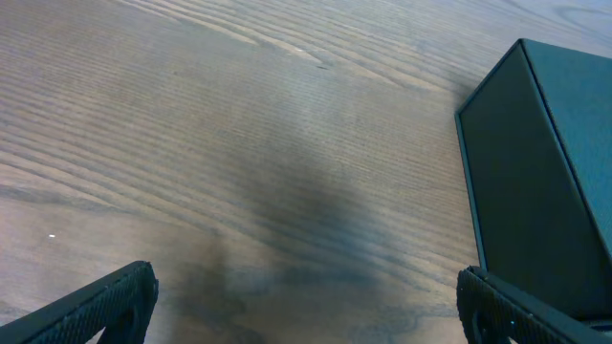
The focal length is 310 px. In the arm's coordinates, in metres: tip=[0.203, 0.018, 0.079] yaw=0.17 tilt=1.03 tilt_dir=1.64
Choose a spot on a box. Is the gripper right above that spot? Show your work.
Box: at (534, 116)
Going straight down, the gripper lands at: (279, 320)
Gap right in the image: about 0.142 m
Gap up in the image: about 0.107 m
Image right, in the arm's axes = (cos(yaw), sin(yaw)) = (cos(0.17), sin(0.17)) = (0.986, 0.169)
Image up, in the arm's axes = (-sin(yaw), cos(yaw)) = (-0.169, 0.986)
Move = gap right * image right + gap up * image up = 0.142 * (0.986, 0.169) + 0.107 * (-0.169, 0.986) = (0.122, 0.130) m
New position = tip + move = (0.203, 0.018) + (0.122, 0.130) = (0.325, 0.148) m
Length of the move = sqrt(0.122^2 + 0.130^2) = 0.178 m
Lined up (within 0.02 m)? 0.178 >= 0.02, so no
